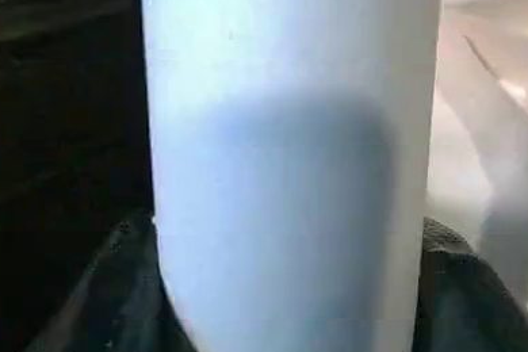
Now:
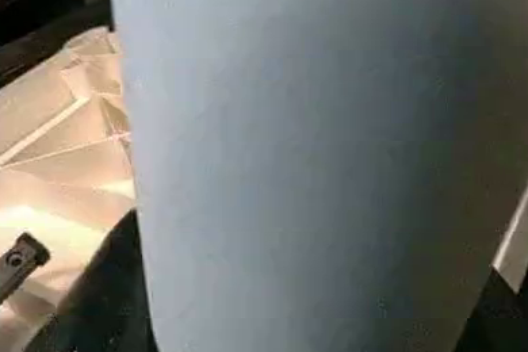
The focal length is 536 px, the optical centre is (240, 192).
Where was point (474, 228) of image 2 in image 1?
on the gripper
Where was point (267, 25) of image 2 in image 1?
moved
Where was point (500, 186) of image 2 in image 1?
on the gripper
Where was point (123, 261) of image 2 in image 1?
on the gripper
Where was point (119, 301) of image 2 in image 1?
on the gripper
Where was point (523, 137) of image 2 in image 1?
on the gripper
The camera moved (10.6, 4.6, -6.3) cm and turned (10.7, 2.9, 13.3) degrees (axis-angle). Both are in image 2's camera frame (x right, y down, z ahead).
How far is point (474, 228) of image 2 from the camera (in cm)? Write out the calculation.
Match in image 1: it moves with the camera, so can't triangulate
Depth by eye ≈ 5.2 cm
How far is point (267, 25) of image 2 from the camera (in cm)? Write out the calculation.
Match in image 1: it moved, so can't triangulate
Depth by eye ≈ 4.0 cm
